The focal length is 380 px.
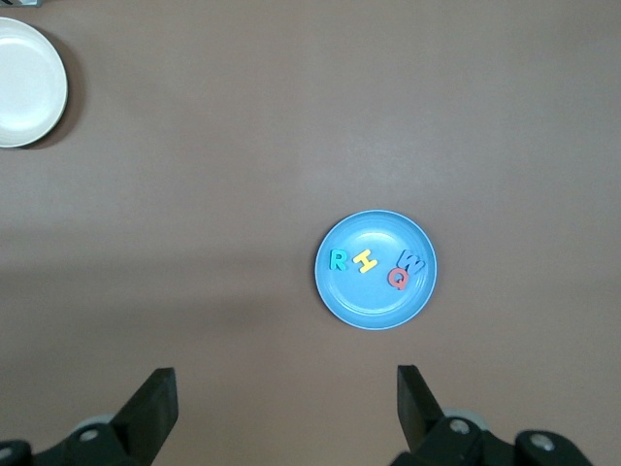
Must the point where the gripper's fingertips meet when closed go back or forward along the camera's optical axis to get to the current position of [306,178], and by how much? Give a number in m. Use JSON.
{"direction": "forward", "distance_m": 0.456}

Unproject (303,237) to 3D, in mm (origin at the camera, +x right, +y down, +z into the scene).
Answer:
(-15, 5, 628)

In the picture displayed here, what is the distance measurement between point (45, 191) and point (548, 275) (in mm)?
860

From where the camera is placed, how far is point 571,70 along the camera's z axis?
0.601 metres

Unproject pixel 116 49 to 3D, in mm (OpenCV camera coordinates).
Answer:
(-317, -301, 603)

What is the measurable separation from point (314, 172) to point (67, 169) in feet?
1.353

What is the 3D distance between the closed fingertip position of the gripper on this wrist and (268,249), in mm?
471

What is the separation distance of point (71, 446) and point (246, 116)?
0.572 metres

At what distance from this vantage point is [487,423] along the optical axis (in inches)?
25.72

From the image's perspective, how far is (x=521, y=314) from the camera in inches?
25.06

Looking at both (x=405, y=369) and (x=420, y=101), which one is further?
(x=420, y=101)

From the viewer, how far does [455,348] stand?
2.108 feet

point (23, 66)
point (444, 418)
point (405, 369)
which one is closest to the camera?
point (444, 418)

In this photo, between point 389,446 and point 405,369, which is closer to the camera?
point 405,369

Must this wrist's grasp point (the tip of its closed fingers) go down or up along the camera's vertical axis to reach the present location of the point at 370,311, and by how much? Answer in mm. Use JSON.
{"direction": "down", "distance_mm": 69}

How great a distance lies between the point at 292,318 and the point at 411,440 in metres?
0.521

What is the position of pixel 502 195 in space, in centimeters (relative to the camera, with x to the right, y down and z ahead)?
(31.5, -6.5, 62.0)

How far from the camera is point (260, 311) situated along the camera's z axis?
0.638m

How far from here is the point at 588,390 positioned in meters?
0.647

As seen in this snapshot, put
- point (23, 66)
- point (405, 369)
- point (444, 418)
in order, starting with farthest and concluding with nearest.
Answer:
point (23, 66) → point (405, 369) → point (444, 418)

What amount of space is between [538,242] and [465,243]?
0.123 metres

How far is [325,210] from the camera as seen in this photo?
0.624m

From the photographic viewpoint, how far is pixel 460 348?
0.642 meters

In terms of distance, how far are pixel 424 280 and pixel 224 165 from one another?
38.0 cm

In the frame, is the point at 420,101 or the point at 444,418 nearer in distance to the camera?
the point at 444,418

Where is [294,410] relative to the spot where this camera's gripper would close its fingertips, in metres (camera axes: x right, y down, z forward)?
(-0.020, 0.247, 0.489)

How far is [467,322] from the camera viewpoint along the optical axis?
63.9 centimetres
